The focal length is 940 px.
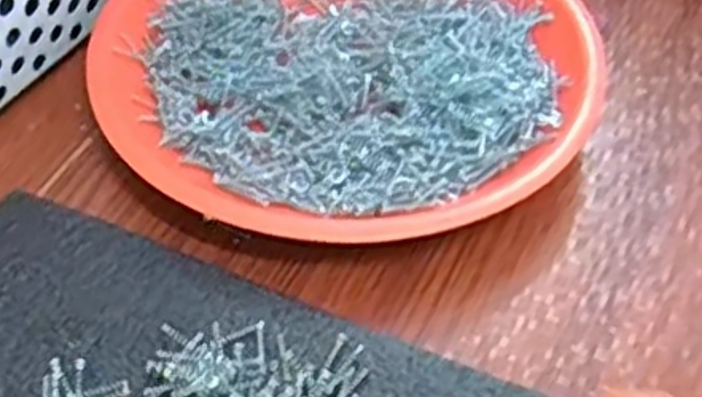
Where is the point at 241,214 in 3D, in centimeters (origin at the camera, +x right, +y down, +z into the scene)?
(-3.7, 0.5, 31.5)

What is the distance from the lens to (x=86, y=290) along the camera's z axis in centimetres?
30.9

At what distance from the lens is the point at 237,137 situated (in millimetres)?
357

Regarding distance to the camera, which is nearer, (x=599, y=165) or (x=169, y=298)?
(x=169, y=298)

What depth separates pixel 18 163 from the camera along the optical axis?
0.363 meters

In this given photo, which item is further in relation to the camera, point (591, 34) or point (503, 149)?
point (591, 34)

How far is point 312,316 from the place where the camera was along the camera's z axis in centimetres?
30.7

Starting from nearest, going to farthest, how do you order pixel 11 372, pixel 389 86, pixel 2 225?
1. pixel 11 372
2. pixel 2 225
3. pixel 389 86

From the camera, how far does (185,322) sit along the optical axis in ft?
0.995

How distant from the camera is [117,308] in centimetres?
30.5

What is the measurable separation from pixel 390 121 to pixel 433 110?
0.017 m

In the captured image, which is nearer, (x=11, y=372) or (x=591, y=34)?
(x=11, y=372)

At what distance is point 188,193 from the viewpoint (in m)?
0.320

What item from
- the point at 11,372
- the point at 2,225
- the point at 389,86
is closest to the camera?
the point at 11,372

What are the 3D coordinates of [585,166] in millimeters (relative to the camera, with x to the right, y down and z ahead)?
(94, -13, 386)

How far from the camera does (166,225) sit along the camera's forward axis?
0.345 meters

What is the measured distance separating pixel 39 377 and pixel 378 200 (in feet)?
0.422

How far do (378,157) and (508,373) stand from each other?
0.092 m

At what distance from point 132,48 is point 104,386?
150 mm

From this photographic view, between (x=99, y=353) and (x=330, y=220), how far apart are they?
0.287 ft

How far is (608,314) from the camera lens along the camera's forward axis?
1.090 feet

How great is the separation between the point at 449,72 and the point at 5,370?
194mm

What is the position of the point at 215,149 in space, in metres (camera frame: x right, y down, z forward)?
(-0.051, -0.018, 0.352)
